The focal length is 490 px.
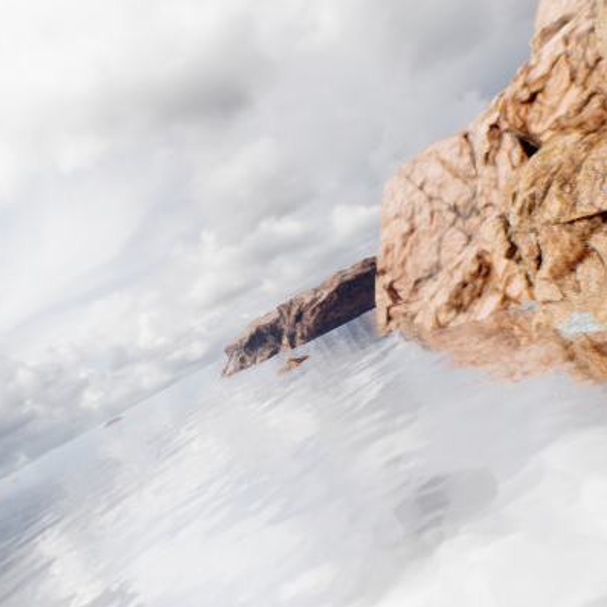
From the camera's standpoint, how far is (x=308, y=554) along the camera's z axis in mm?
28029

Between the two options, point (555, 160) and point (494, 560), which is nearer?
point (494, 560)

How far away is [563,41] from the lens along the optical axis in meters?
64.3

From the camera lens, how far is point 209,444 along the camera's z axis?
247ft

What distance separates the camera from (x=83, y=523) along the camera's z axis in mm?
64430

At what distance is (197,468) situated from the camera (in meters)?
63.0

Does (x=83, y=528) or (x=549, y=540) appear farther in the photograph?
(x=83, y=528)

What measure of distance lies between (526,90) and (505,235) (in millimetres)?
22528

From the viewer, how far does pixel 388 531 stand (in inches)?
1049

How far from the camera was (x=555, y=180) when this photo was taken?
5066cm

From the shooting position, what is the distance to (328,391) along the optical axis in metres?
70.2

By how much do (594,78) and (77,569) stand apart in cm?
7618

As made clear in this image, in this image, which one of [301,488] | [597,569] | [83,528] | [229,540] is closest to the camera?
[597,569]

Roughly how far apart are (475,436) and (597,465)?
9436 mm

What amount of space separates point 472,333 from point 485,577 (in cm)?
4423

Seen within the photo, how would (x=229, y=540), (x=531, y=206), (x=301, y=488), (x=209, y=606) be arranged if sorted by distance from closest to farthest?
(x=209, y=606) → (x=229, y=540) → (x=301, y=488) → (x=531, y=206)

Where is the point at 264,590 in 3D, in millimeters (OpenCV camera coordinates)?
(-2277, 16170, 26237)

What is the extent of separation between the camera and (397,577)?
22.5 m

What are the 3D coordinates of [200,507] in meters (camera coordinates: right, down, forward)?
(-10.41, 20.38, 46.33)

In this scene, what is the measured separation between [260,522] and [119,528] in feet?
87.6

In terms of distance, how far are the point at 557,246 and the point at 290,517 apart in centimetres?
3450

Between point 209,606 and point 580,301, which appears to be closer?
point 209,606

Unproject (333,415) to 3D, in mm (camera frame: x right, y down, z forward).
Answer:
(3014, 12988, 56009)
